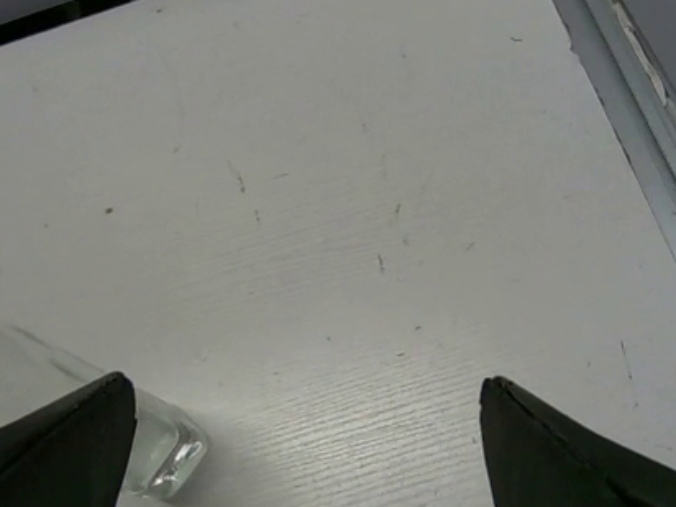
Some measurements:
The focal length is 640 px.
Okay, how far behind the surface at (535, 452) does the surface at (196, 278) sit? I need it in inches.
Roughly 14.7 inches.
Give me the depth of the surface at (283, 212). I need it in inches.
That's 19.4 inches.
what's the gap in depth from the surface at (530, 407) to the surface at (77, 251)
I need it in inches.
Depth difference is 15.5 inches.
Checking: how far is the surface at (133, 250) from my camera right now? I need it in inches.
Estimated at 19.7 inches.
i need the depth for the surface at (399, 48)
I need it in inches.
Depth: 21.2 inches.
How far is it from the surface at (530, 407) over to the surface at (196, 278)? I need it in inches.
Just about 15.4 inches.
